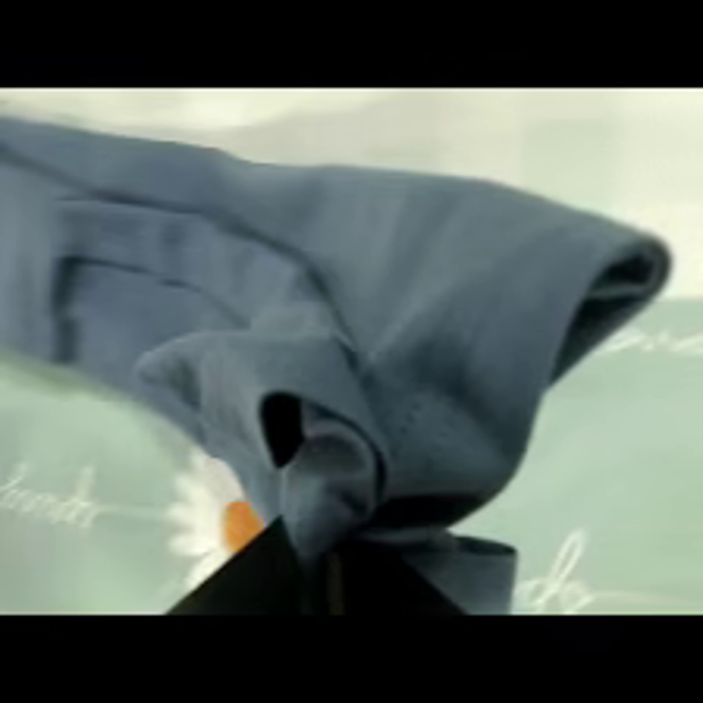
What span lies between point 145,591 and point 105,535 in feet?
0.16

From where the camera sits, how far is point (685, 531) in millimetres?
308

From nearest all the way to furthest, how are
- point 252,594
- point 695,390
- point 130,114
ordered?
point 252,594
point 695,390
point 130,114

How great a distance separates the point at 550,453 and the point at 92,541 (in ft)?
1.02

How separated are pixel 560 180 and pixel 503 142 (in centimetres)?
3.3

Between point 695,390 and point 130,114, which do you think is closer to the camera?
point 695,390

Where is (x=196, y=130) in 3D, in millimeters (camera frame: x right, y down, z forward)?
(-65, -156, 431)

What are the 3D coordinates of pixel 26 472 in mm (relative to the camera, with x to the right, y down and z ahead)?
(-200, 59, 516)

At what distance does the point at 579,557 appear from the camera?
1.086 feet

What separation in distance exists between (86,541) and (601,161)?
390 mm

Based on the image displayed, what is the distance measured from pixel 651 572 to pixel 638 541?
0.01 metres

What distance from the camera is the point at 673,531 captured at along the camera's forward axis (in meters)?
0.31

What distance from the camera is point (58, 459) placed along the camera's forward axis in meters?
0.50

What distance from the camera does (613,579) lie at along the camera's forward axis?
324 millimetres

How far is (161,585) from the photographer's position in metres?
0.47

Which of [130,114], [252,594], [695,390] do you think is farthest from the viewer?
[130,114]

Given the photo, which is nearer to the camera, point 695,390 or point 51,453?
point 695,390

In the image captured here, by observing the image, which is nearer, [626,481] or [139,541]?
[626,481]

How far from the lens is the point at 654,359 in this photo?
0.31 metres

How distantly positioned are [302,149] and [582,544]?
249 millimetres

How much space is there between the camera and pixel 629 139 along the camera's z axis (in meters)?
0.31

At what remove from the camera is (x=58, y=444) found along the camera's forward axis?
0.50 m

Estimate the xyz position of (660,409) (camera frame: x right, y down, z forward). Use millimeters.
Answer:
(152, 8, 309)
